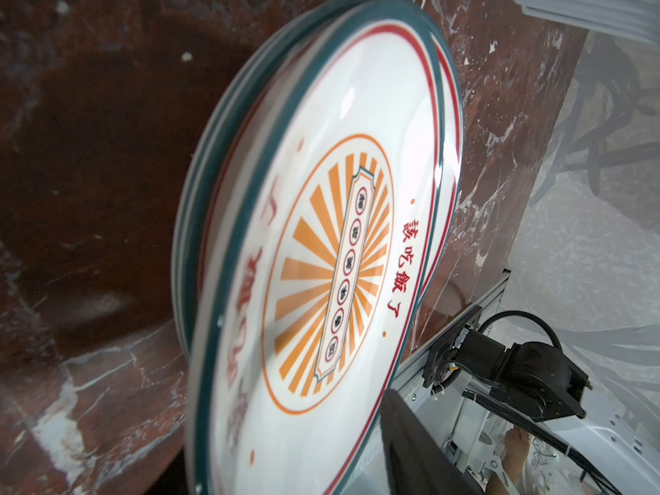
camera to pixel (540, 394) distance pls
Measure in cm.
37.4
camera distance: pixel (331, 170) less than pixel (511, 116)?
Yes
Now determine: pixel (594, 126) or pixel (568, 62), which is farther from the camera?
pixel (594, 126)
